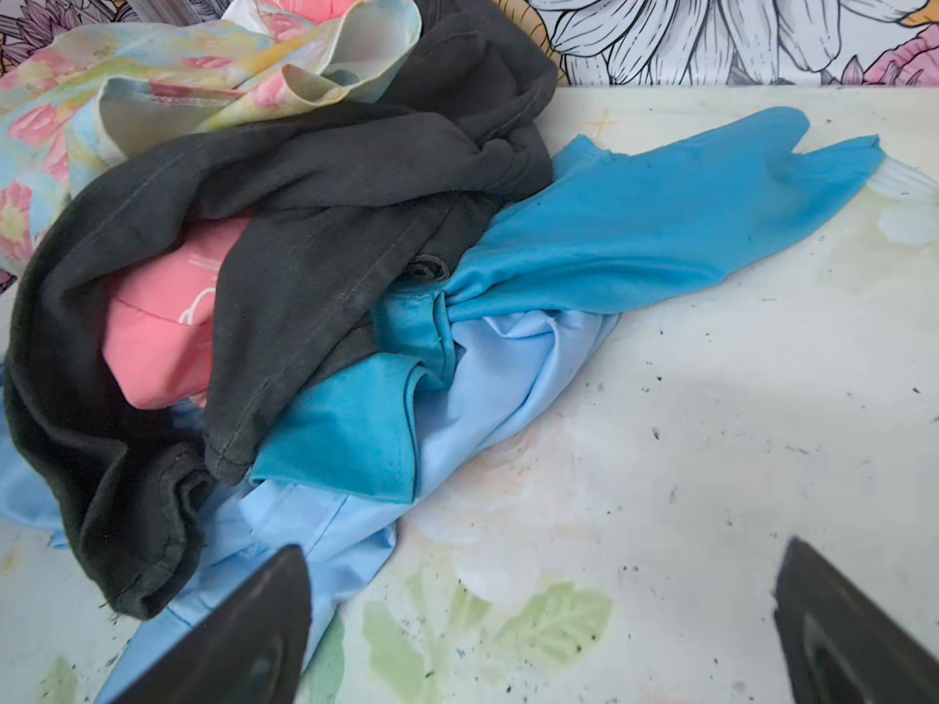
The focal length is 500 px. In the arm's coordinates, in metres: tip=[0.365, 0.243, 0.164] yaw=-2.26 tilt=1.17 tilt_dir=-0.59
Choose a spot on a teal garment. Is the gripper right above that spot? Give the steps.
Teal garment: at (639, 229)
Going straight down, the gripper lands at: (621, 656)
Gap right in the picture ≈ 0.034 m
Gap up in the picture ≈ 0.177 m
Picture right, in the arm's axes = (cos(yaw), sin(yaw)) = (cos(-2.26), sin(-2.26)) = (-0.636, -0.772)
Picture up, in the arm's axes = (-sin(yaw), cos(yaw)) = (0.772, -0.636)
Move = gap right × picture right + gap up × picture up = 0.034 × (-0.636, -0.772) + 0.177 × (0.772, -0.636) = (0.115, -0.139) m
Goal = tip + move = (0.365, 0.243) + (0.115, -0.139) = (0.480, 0.104) m
Distance to move = √(0.115² + (-0.139)²) = 0.180 m
Lined up (within 0.02 m)? 0.180 ≥ 0.02, so no
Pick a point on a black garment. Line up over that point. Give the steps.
Black garment: at (370, 189)
Going straight down, the gripper lands at: (621, 656)
Gap right in the picture ≈ -0.102 m
Gap up in the picture ≈ 0.182 m
Picture right, in the arm's axes = (cos(yaw), sin(yaw)) = (cos(-2.26), sin(-2.26)) = (-0.636, -0.772)
Picture up, in the arm's axes = (-sin(yaw), cos(yaw)) = (0.772, -0.636)
Move = gap right × picture right + gap up × picture up = -0.102 × (-0.636, -0.772) + 0.182 × (0.772, -0.636) = (0.205, -0.037) m
Goal = tip + move = (0.365, 0.243) + (0.205, -0.037) = (0.570, 0.206) m
Distance to move = √(0.205² + (-0.037)²) = 0.208 m
Lined up to begin with (within 0.02 m)? 0.208 ≥ 0.02, so no
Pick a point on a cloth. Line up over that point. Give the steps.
Cloth: at (165, 291)
Going straight down, the gripper lands at: (621, 656)
Gap right in the picture ≈ -0.195 m
Gap up in the picture ≈ 0.132 m
Picture right, in the arm's axes = (cos(yaw), sin(yaw)) = (cos(-2.26), sin(-2.26)) = (-0.636, -0.772)
Picture up, in the arm's axes = (-sin(yaw), cos(yaw)) = (0.772, -0.636)
Move = gap right × picture right + gap up × picture up = -0.195 × (-0.636, -0.772) + 0.132 × (0.772, -0.636) = (0.226, 0.067) m
Goal = tip + move = (0.365, 0.243) + (0.226, 0.067) = (0.591, 0.310) m
Distance to move = √(0.226² + 0.067²) = 0.236 m
Lined up to begin with (within 0.02 m)? 0.236 ≥ 0.02, so no
